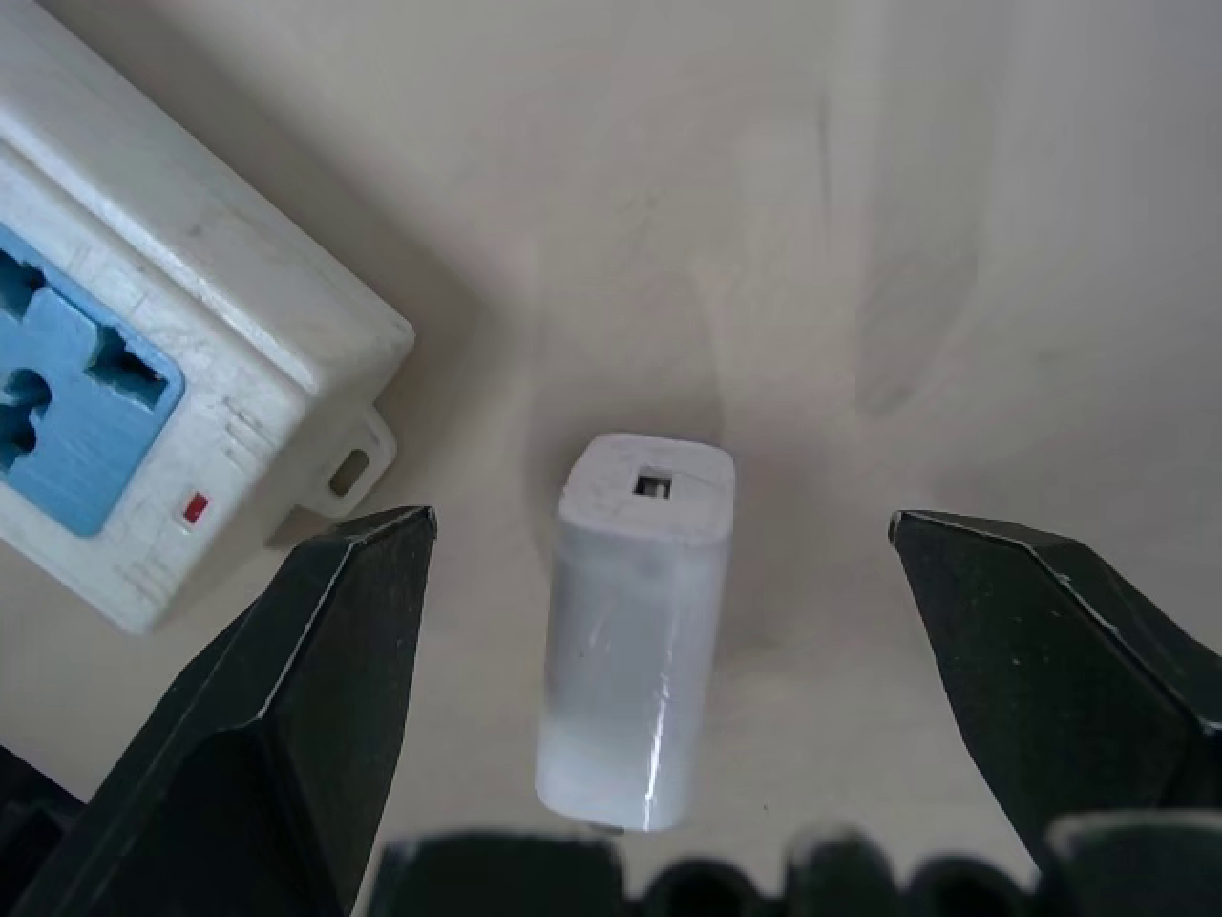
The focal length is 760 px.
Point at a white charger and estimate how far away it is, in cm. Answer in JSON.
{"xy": [634, 633], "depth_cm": 9.3}
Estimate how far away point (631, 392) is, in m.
0.115
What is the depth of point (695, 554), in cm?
9.1
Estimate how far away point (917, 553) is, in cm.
9.6
